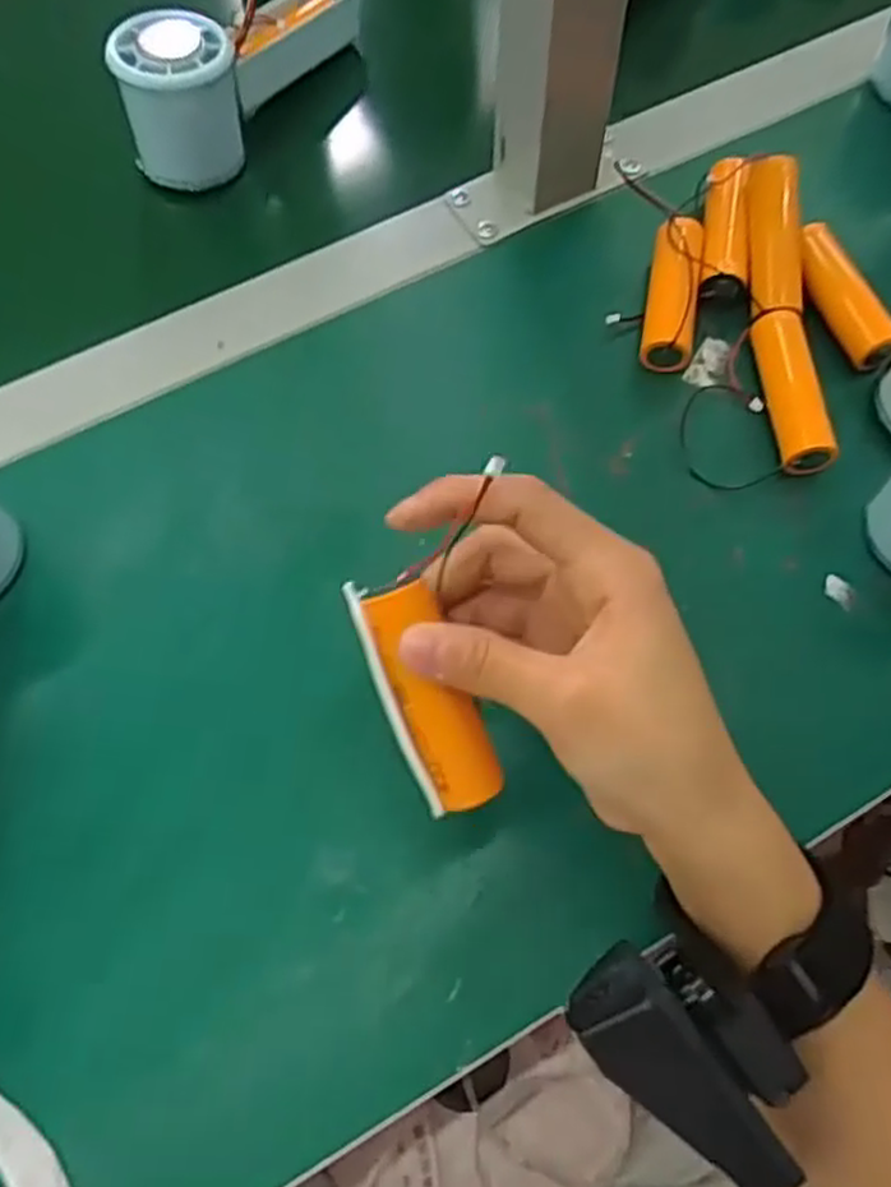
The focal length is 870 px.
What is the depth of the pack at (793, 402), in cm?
37.9
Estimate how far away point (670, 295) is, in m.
0.387
